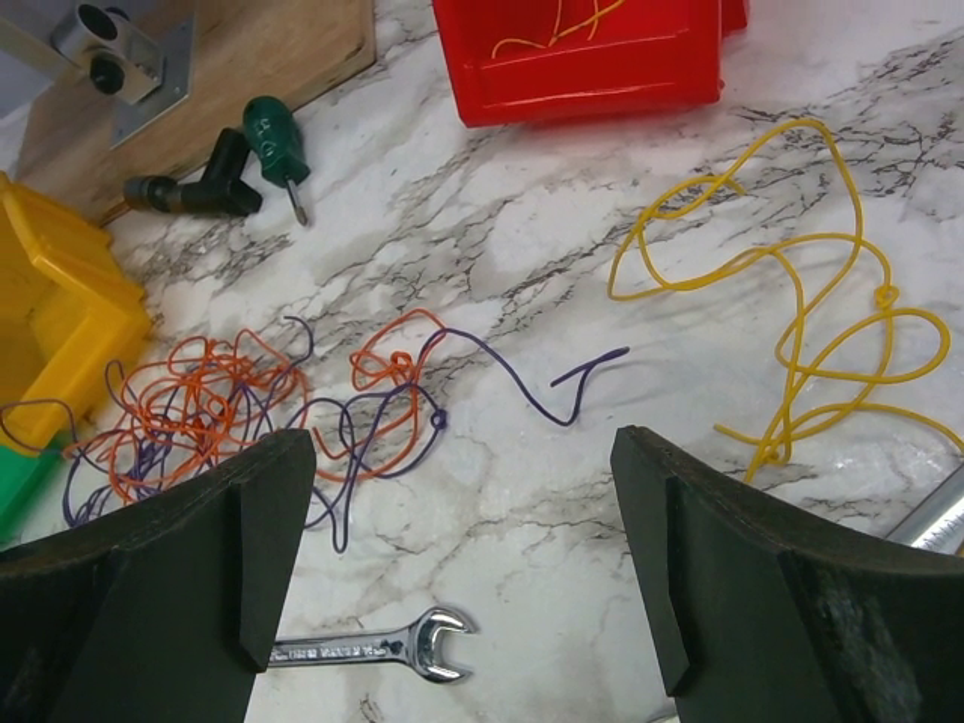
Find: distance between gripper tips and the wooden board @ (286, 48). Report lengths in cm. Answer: 38.2 centimetres
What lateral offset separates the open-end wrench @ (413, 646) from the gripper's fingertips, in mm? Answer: Left: 25 millimetres
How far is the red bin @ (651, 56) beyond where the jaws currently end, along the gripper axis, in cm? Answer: 15.9 centimetres
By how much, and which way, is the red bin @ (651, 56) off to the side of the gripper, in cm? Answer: Right: 7.2 centimetres
